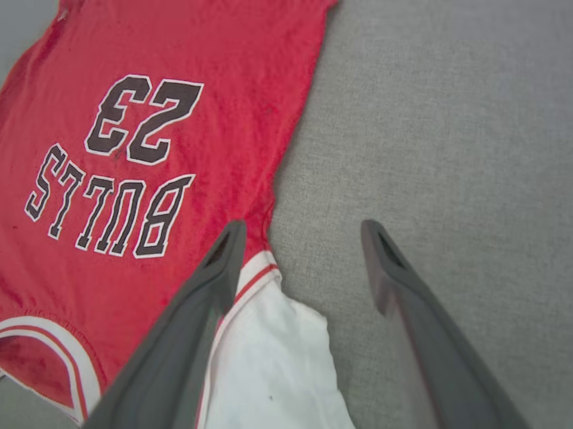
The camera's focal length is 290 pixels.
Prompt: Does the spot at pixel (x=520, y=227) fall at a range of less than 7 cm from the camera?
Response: no

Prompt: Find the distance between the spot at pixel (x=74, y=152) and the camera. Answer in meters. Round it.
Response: Depth: 0.26 m.

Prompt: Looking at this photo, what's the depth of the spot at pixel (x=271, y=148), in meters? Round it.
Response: I'd say 0.22 m.

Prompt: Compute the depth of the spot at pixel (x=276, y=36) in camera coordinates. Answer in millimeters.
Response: The camera is 258 mm from the spot at pixel (x=276, y=36).

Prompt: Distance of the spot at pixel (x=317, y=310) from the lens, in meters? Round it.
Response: It's about 0.19 m away.

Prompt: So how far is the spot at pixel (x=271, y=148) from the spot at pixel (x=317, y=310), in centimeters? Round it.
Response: That's roughly 12 cm.

